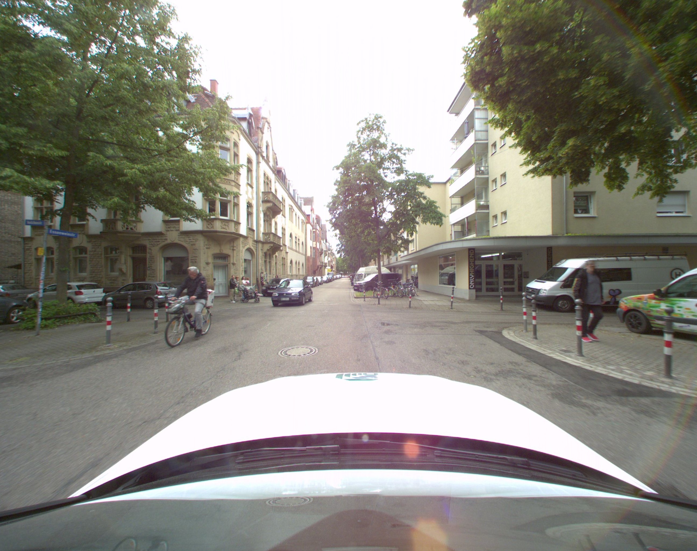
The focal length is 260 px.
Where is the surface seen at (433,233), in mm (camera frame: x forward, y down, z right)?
(30724, -4735, 9425)

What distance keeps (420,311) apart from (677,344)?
6705mm

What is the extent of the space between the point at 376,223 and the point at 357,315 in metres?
12.7

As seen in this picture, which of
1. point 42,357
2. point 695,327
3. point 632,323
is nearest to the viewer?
point 42,357

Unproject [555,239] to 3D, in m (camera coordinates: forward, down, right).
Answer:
(13.01, -1.72, 10.08)

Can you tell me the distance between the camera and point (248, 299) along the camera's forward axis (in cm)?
1651

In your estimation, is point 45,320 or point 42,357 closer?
point 42,357

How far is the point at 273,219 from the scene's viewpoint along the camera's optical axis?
2698cm

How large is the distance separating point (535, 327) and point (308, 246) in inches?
1930

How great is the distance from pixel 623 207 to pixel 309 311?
58.9ft

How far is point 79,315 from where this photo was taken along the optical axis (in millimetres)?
8839

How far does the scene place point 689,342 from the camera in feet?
17.7

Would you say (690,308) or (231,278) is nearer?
(690,308)

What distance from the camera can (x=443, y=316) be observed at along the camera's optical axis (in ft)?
30.2

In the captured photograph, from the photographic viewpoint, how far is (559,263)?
12367mm

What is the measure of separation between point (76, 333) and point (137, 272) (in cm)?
1493

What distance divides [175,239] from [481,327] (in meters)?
19.2

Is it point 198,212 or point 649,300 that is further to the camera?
point 198,212

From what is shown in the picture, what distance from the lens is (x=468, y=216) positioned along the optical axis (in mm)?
22555

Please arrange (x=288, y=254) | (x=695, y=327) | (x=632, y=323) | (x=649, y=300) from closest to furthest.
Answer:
(x=695, y=327) < (x=649, y=300) < (x=632, y=323) < (x=288, y=254)

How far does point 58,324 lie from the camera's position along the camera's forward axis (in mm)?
8135

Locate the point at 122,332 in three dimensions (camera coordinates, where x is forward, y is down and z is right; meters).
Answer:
(6.92, 1.53, -6.13)

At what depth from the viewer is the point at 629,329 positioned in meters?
6.80
